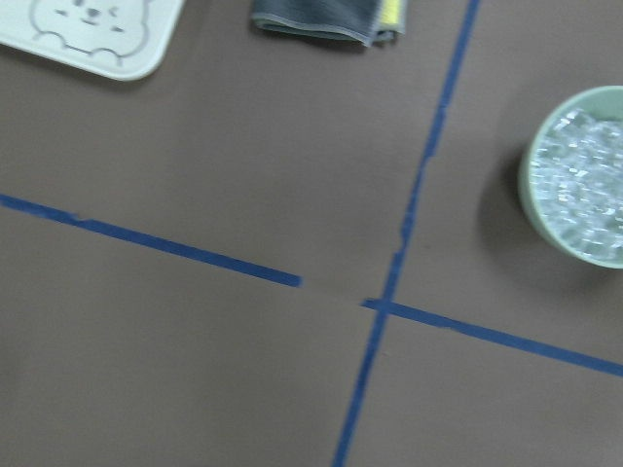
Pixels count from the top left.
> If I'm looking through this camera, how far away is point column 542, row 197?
35.2 cm
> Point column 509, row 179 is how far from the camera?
38.3 cm
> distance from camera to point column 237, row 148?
37.9 cm
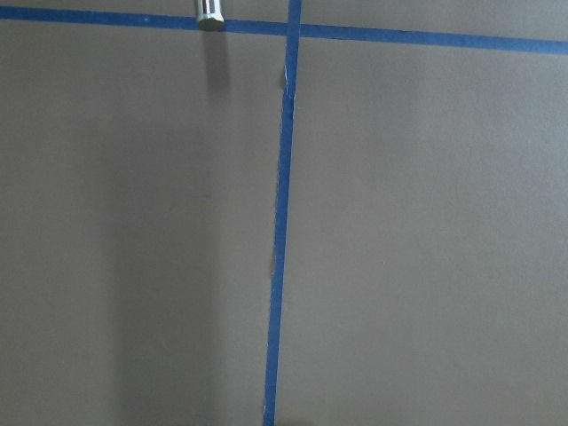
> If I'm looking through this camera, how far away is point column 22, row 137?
33.6 cm
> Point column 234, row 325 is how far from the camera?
35.3 cm
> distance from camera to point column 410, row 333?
35.5 cm
